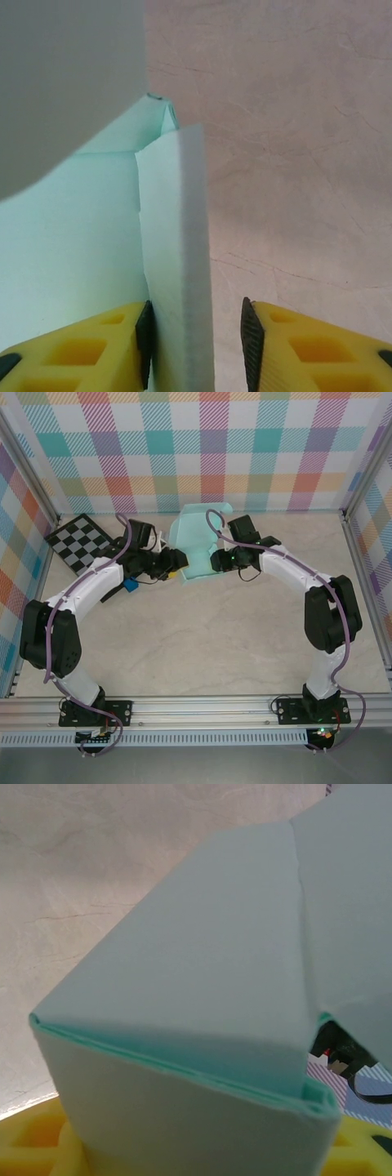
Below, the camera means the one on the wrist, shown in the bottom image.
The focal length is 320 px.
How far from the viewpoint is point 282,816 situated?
495 millimetres

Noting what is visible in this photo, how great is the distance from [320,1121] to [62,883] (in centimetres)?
23.8

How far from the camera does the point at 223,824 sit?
0.380 metres

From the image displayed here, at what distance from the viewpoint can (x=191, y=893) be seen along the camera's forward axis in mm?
83

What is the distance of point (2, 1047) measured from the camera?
0.212m

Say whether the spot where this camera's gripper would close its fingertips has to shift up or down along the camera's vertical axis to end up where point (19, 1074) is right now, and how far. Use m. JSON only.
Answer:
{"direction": "down", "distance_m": 0.033}

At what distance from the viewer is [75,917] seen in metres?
0.244

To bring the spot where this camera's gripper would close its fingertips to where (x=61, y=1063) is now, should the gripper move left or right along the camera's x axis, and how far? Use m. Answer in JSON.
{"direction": "left", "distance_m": 0.020}

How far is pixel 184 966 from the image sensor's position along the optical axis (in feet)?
0.211

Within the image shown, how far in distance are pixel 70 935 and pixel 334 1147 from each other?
0.230 meters

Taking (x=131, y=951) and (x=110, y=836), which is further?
(x=110, y=836)

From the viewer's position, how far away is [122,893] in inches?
10.92

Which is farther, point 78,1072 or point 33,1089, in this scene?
point 33,1089

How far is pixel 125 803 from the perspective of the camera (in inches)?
10.56

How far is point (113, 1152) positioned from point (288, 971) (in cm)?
4.8

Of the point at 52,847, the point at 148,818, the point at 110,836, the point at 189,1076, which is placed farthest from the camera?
the point at 148,818

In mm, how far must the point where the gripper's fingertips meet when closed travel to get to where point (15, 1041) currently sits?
176

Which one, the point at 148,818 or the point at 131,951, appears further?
the point at 148,818

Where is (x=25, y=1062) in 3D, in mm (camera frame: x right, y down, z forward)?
(-124, 60, 226)

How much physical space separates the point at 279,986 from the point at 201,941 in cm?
2.0

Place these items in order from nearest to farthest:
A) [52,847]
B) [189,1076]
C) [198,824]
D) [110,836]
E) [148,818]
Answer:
[189,1076] < [52,847] < [110,836] < [148,818] < [198,824]

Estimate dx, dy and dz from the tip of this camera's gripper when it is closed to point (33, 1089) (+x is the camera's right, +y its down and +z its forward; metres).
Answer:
(-0.118, 0.047, 0.141)

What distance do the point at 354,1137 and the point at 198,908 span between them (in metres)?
0.058

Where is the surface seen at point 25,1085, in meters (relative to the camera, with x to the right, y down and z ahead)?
(-0.125, 0.078, 0.228)

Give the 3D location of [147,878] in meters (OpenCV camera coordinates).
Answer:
(-0.045, -0.095, 0.297)

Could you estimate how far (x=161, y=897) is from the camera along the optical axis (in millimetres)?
82
